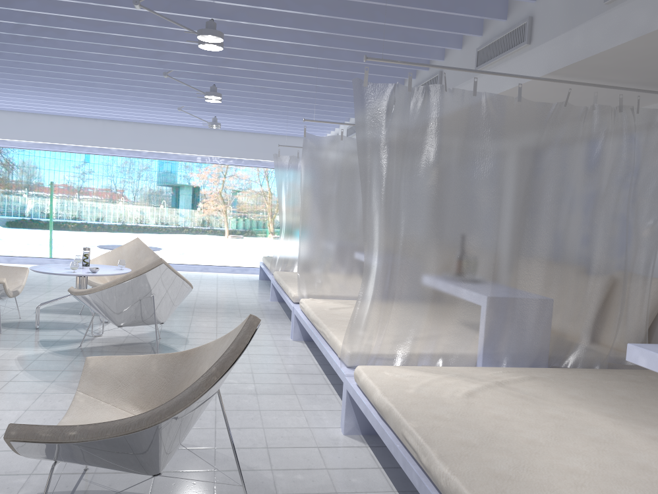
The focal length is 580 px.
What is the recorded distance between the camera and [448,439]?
2038 millimetres

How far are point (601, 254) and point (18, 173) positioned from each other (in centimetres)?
1078

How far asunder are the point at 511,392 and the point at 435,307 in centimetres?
68

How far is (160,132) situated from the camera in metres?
9.75

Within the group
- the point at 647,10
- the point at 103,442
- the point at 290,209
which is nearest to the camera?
the point at 103,442

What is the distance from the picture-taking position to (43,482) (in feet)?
7.74

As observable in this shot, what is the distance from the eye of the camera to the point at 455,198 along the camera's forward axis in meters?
3.17

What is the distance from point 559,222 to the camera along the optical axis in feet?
10.7

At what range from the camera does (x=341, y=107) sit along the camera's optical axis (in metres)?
7.11

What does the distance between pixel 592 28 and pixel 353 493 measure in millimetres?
2433

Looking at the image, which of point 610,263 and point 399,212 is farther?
point 610,263

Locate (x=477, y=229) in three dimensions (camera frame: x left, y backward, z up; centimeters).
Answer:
(-81, -319, 10)

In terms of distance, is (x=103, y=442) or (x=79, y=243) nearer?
(x=103, y=442)

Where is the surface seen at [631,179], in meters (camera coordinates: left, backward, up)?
(-1.70, -3.30, 0.38)

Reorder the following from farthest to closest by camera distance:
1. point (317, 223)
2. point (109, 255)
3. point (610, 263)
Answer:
point (109, 255), point (317, 223), point (610, 263)

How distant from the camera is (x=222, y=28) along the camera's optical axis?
441 centimetres

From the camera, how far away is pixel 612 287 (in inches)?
132

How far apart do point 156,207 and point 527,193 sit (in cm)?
942

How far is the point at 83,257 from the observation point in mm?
5127

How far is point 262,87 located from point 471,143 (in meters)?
3.90

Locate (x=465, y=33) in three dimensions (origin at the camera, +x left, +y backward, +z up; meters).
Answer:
(-0.94, -4.04, 1.47)

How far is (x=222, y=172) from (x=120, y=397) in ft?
31.5
